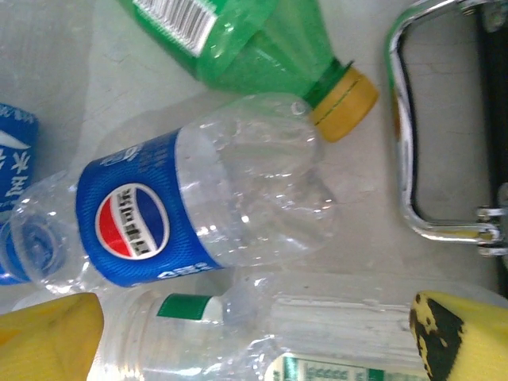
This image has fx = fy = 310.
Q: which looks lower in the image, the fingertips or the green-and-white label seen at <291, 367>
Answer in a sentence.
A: The green-and-white label seen at <291, 367> is lower in the image.
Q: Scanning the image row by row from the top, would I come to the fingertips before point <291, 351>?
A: Yes.
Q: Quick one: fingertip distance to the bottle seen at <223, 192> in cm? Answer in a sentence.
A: That's about 4 cm.
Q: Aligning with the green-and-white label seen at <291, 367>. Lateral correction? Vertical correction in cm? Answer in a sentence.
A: The move is 2 cm to the right and 5 cm down.
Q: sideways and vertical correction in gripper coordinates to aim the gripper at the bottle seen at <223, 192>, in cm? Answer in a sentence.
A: The sideways and vertical offset from the gripper's axis to the bottle seen at <223, 192> is 1 cm to the left and 3 cm up.
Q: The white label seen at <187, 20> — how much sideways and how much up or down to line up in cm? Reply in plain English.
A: 2 cm to the left and 8 cm up to line up with the white label seen at <187, 20>.
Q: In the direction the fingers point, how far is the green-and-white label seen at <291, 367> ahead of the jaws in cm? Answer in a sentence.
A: The green-and-white label seen at <291, 367> is 2 cm ahead.
